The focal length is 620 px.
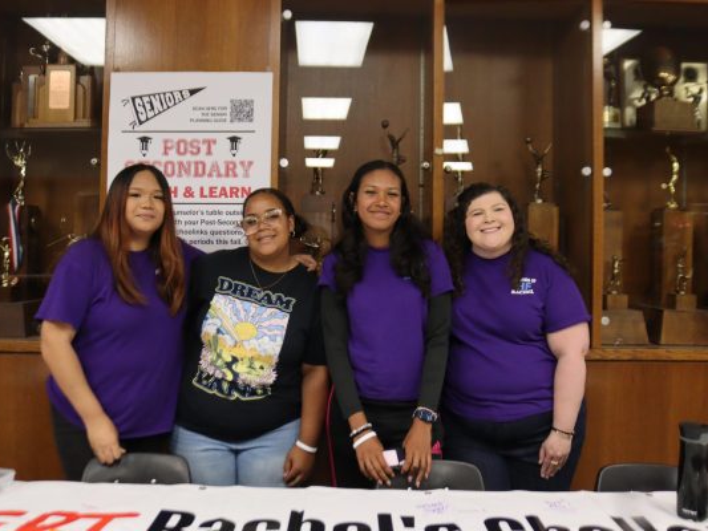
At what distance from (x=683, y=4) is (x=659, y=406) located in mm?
1674

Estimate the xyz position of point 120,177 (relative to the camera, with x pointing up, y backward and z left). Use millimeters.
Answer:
(281, -1941, 743)

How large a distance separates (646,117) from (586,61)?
0.39m

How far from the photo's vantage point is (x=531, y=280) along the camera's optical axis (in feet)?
6.54

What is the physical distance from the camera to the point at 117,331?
6.01 ft

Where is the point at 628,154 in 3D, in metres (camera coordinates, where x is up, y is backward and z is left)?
(0.48, -2.70, -1.20)

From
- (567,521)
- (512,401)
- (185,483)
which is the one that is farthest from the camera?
(512,401)

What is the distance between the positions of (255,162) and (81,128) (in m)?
0.80

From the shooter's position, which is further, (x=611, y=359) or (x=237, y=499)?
(x=611, y=359)

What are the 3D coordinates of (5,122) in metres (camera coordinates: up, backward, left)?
(0.63, -2.68, 1.53)

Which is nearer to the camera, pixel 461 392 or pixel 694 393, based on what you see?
pixel 461 392

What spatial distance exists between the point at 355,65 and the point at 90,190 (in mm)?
1356

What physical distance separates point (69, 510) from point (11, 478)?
25cm

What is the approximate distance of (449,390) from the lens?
2.07 m

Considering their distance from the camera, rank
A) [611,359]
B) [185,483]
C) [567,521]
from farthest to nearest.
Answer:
[611,359] → [185,483] → [567,521]

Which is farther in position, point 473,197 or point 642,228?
point 642,228

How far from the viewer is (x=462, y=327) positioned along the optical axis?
2.02m

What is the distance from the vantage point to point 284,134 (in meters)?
2.75

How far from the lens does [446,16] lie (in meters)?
2.67

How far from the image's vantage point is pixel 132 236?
1.96m

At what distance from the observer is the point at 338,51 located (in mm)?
2937

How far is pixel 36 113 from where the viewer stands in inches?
106

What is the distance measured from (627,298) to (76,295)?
2.16 meters
